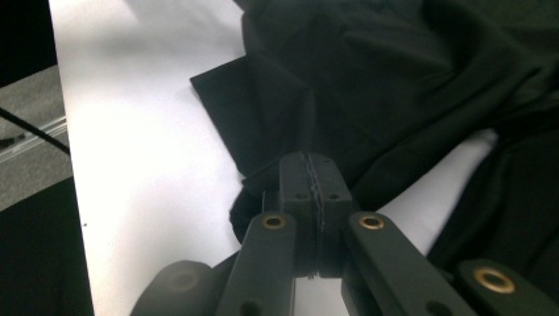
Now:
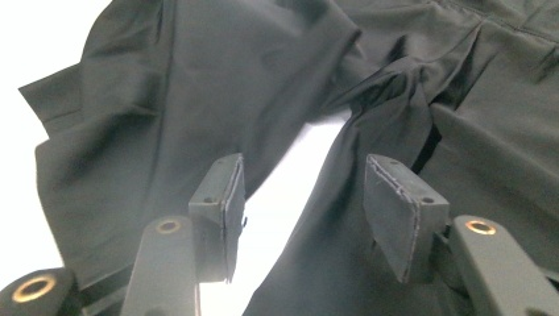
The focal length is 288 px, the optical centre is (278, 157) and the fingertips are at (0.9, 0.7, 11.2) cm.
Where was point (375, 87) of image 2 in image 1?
[536, 114]
